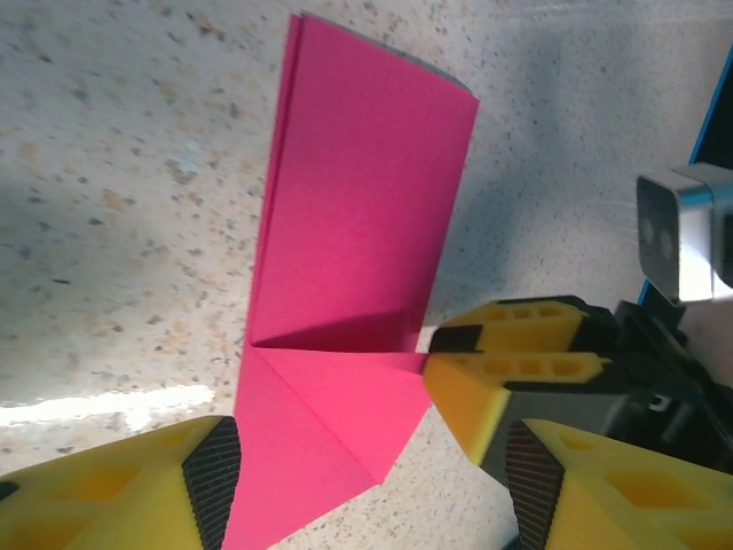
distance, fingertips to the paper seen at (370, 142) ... 10 centimetres
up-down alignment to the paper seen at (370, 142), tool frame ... 4 centimetres up
